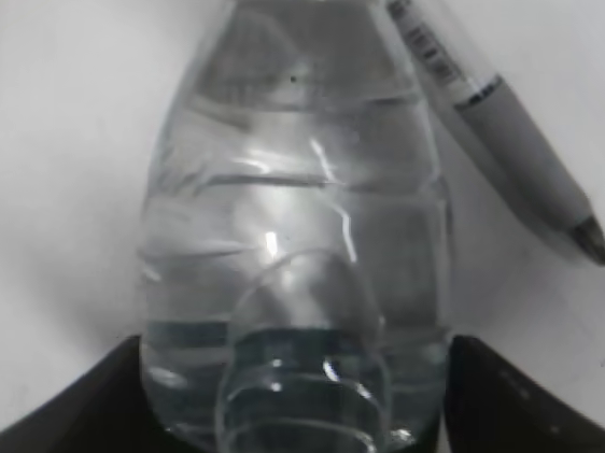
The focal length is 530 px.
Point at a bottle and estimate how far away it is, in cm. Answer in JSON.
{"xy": [296, 241], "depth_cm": 11.9}
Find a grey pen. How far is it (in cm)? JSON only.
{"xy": [490, 109], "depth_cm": 11.8}
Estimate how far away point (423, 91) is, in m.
0.12
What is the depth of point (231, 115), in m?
0.12
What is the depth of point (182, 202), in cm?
12.2
